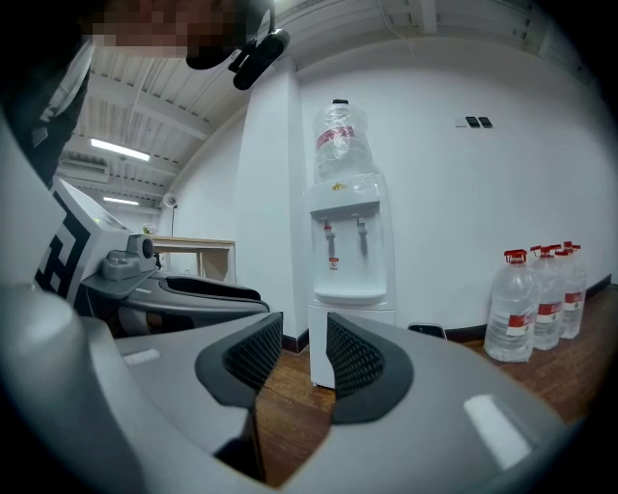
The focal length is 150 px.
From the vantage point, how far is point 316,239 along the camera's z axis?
1.693ft

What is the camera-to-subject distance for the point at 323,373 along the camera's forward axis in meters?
0.440

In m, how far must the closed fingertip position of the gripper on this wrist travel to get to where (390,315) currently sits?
0.409

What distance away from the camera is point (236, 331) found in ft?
0.226

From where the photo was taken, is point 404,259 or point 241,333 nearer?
point 241,333

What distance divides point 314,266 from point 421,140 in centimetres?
100.3

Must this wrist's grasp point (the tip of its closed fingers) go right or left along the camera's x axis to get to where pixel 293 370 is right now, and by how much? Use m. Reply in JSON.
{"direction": "left", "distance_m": 0.062}

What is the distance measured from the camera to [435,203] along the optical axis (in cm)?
62.1

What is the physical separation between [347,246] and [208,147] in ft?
9.699

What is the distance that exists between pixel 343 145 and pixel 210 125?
2.671 metres

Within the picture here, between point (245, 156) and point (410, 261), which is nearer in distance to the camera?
point (410, 261)

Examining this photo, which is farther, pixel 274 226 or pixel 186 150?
pixel 186 150

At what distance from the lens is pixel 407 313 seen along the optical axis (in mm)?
636

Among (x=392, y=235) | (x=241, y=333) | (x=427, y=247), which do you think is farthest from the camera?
(x=427, y=247)

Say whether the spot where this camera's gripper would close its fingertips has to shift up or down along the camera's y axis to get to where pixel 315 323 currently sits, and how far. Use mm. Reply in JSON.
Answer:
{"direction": "down", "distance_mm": 242}

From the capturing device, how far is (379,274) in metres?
0.421

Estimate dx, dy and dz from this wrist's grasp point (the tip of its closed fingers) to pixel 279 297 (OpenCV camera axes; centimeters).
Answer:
(-15.0, 26.5, 66.6)

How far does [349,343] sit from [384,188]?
1.496 feet

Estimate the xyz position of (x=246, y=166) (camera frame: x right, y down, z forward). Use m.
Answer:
(-0.471, -0.579, 1.005)

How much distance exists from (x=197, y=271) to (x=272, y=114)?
200.8 cm

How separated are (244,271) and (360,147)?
959mm

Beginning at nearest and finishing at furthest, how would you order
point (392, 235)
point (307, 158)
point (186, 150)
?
point (392, 235), point (307, 158), point (186, 150)

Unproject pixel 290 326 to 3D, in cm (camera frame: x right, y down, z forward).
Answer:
(-9.5, 47.2, 72.7)

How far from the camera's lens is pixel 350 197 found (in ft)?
1.475

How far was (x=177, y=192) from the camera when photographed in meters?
2.676

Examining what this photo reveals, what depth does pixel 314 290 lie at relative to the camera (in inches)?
19.18

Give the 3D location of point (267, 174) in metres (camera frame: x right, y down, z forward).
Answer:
(-0.258, -0.437, 0.881)
